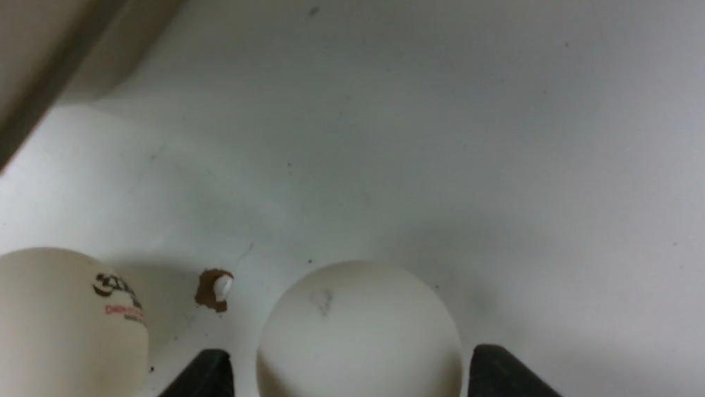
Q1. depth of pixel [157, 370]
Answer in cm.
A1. Around 14.3 cm.

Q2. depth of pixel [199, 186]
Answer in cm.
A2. Around 14.6 cm.

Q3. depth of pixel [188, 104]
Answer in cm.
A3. Around 14.7 cm.

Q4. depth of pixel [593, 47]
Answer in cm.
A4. Around 14.8 cm.

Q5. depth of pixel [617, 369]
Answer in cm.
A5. Around 14.3 cm.

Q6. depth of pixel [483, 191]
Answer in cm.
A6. Around 14.6 cm.

